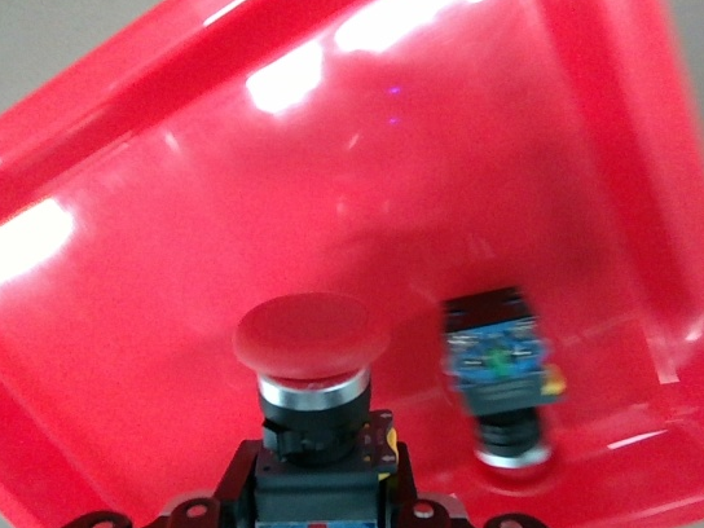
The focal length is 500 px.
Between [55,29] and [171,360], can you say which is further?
[171,360]

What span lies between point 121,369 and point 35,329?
0.143 feet

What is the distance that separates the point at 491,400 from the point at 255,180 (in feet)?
0.409

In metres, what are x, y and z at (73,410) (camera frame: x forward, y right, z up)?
(0.250, -0.141, -0.074)

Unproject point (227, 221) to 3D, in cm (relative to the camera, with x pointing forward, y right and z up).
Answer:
(20.6, -5.1, 1.7)

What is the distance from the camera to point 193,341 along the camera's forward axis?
22.8 cm

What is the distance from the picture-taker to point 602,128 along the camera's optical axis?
174 mm

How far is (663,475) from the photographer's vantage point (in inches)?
8.32

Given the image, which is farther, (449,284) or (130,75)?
(449,284)

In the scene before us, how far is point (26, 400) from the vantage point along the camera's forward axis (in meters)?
0.249

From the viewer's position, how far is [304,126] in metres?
0.189

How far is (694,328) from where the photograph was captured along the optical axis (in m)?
0.185

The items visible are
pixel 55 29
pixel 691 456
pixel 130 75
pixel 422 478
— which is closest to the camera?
pixel 130 75

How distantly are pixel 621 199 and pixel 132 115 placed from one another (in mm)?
183

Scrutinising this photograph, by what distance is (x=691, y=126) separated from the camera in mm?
151

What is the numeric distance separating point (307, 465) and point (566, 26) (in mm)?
157

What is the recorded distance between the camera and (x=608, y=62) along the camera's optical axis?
15.6 cm

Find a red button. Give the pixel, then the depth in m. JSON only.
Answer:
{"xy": [311, 392], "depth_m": 0.119}
